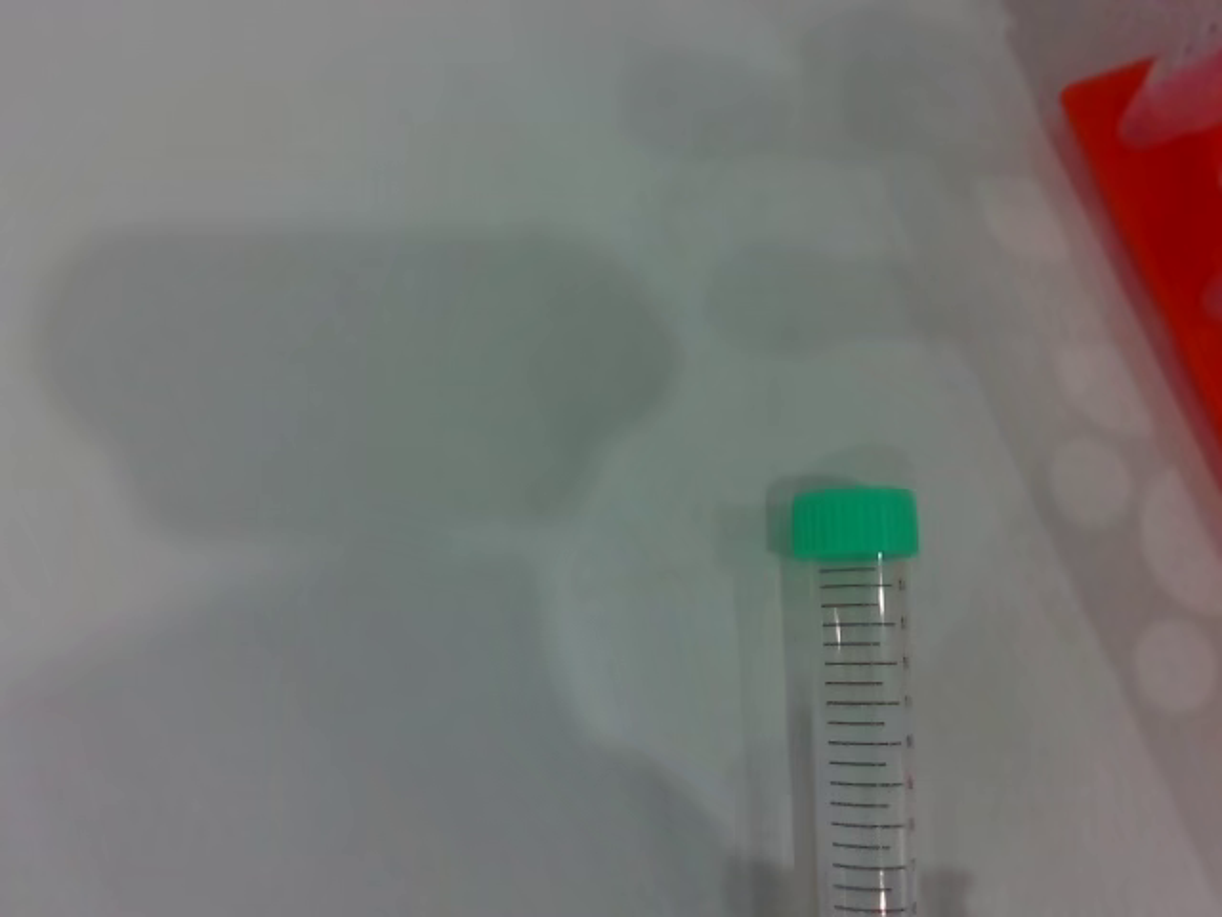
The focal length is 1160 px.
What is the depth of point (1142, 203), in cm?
22.2
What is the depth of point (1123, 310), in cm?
22.8
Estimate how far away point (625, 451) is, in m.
0.204
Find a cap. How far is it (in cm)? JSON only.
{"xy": [842, 524], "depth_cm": 19.7}
